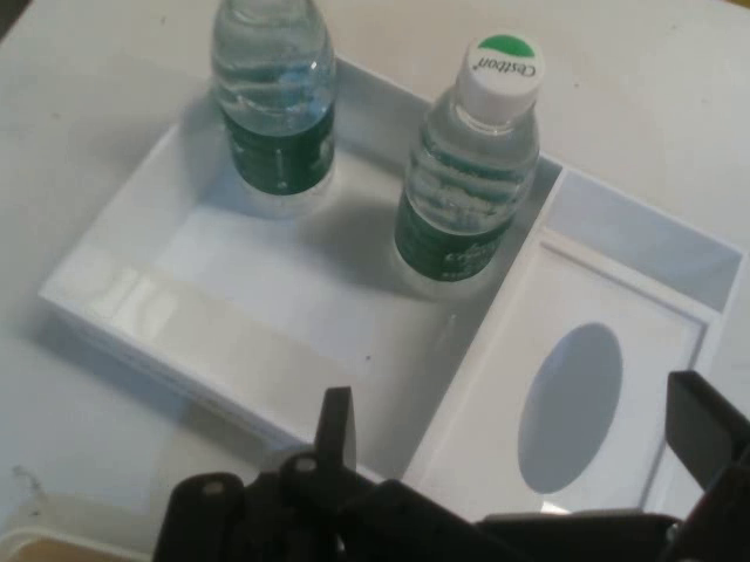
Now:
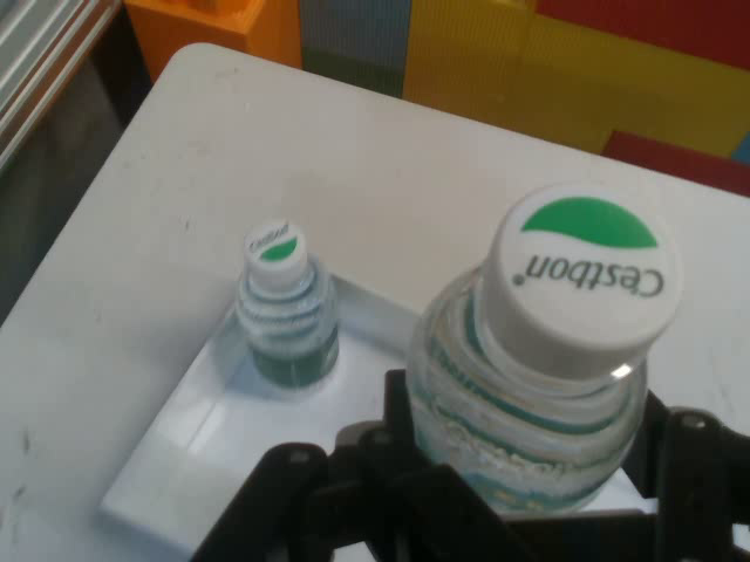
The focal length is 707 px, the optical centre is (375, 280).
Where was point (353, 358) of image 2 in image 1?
[348, 179]
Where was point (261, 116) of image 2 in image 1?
out of view
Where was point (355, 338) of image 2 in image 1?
[352, 155]
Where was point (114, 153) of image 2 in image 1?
out of view
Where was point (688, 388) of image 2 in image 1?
[732, 228]
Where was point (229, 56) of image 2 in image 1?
out of view
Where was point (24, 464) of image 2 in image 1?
out of view
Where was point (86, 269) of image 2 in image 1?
[38, 62]
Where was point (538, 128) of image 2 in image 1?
out of view
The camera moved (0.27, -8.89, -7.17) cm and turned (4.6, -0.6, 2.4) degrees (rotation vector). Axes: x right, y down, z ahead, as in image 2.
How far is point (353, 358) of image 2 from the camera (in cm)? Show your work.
In image 1: (348, 179)
Lens distortion: small
Corrected for the turn = (348, 179) rotated by (-4.6, 0.6, -2.4) degrees = (353, 237)
Parallax in y = 237 − 358 = -121 px
Pixels from centre = 237 − 280 = -43 px
Depth = (focal length × move down − pixels from centre × move ahead) / parallax = (707 × (-8.89) − (-43) × (-7.17)) / (-121) = (-6285.23 − 308.31) / (-121) = -6593.54 / (-121) = 54.5 cm
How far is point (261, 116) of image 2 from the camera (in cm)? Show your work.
In image 1: out of view, so can't triangulate
Estimated depth ≈ 64.0 cm
